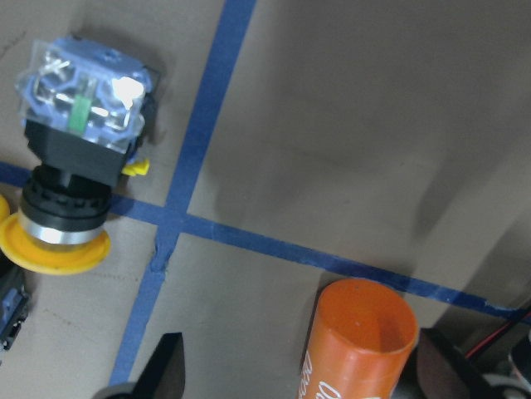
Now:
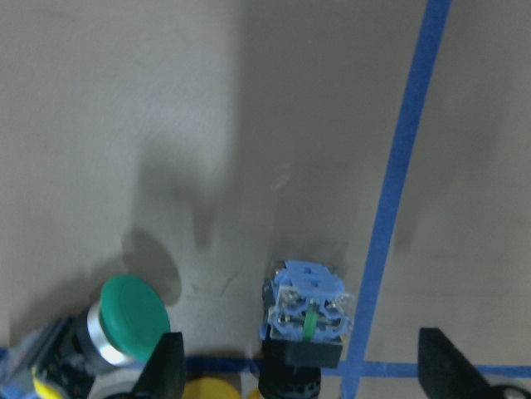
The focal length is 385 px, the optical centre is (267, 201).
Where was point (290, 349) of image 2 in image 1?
[51, 141]
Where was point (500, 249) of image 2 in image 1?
[379, 109]
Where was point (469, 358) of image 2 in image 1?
[315, 242]
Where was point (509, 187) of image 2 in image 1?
[409, 19]
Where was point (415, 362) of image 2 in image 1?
[252, 230]
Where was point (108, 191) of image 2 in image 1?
out of view
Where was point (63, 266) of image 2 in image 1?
out of view
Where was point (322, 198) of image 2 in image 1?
out of view
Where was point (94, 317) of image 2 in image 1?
out of view
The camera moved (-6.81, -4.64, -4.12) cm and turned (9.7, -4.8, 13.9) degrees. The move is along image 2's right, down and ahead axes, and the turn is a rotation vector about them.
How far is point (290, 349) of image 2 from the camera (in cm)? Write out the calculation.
In image 1: (51, 141)
Lens distortion: small
With the camera's turn undone = (51, 141) rotated by (-9.7, 4.8, -13.9) degrees = (92, 255)
Disparity in x = 92 - 290 = -198 px
Pixels from centre = 92 - 267 = -175 px
Depth = (focal length * move right - pixels from centre * move ahead) / disparity = (385 * (-6.81) - (-175) * (-4.12)) / (-198) = (-2621.85 - 721) / (-198) = -3342.85 / (-198) = 16.9 cm
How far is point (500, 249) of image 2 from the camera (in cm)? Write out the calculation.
In image 1: (379, 109)
Lens distortion: small
With the camera's turn undone = (379, 109) rotated by (-9.7, 4.8, -13.9) degrees = (393, 146)
Disparity in x = 393 - 500 = -107 px
Pixels from centre = 393 - 267 = 126 px
Depth = (focal length * move right - pixels from centre * move ahead) / disparity = (385 * (-6.81) - 126 * (-4.12)) / (-107) = (-2621.85 - (-519.12)) / (-107) = -2102.73 / (-107) = 19.7 cm
